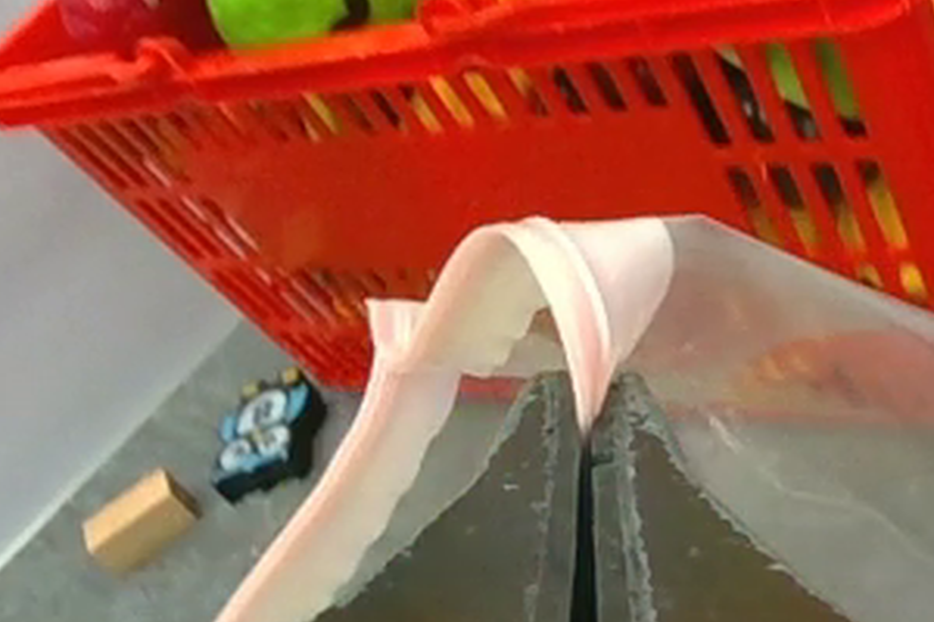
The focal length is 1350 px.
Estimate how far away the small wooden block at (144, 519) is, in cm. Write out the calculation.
Real size ≈ 5.5 cm
Edge pixels: (93, 560), (181, 490)
Size in pixels = √((181 - 93)² + (560 - 490)²) = 112 px
Distance from the camera = focal length · real size / size in pixels = 1350 · 5.5 / 112 = 66.3 cm
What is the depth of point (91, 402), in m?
0.837
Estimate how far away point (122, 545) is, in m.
0.675
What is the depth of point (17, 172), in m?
0.788
